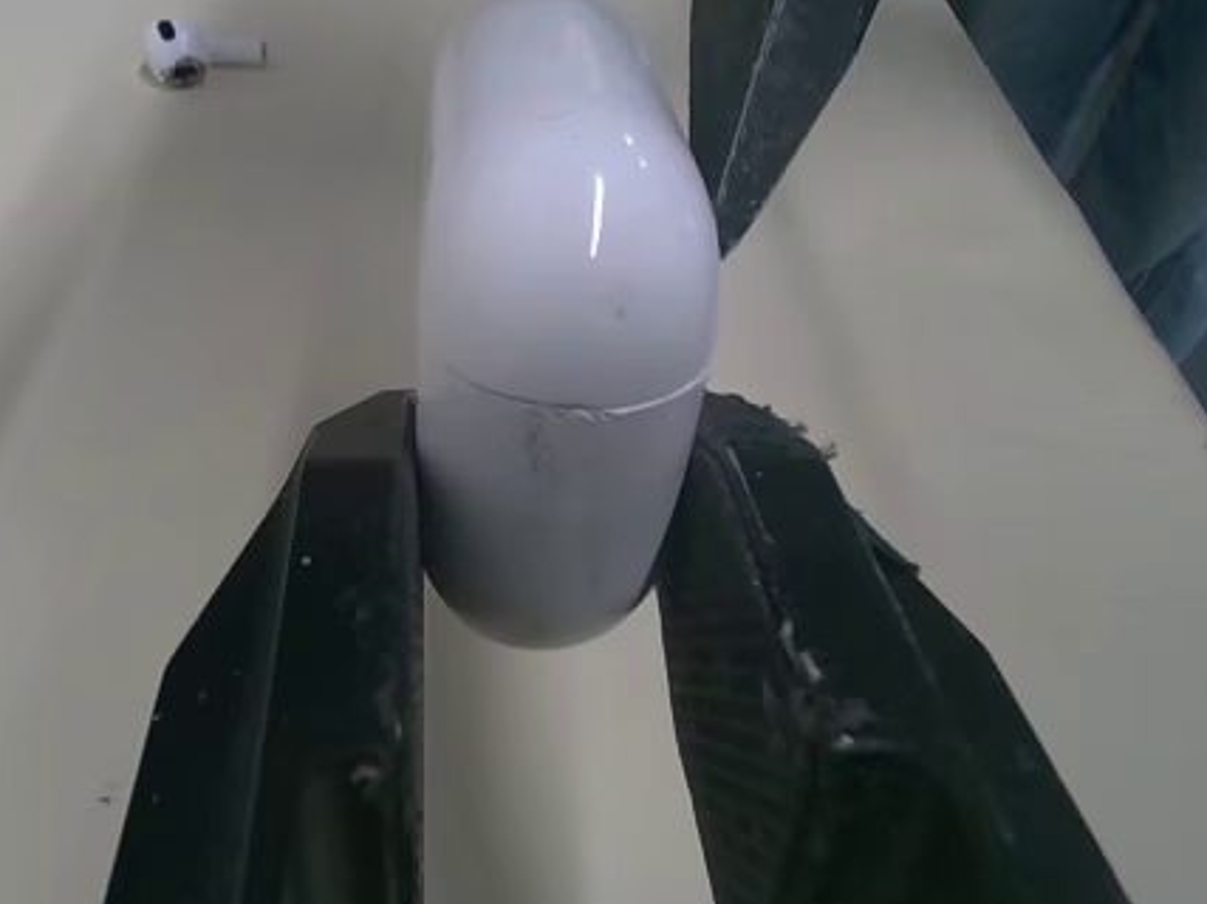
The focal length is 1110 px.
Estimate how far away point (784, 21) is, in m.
0.082
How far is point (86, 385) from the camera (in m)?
0.172
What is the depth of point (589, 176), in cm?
6.9
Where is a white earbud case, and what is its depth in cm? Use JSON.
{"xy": [566, 298], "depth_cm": 6.8}
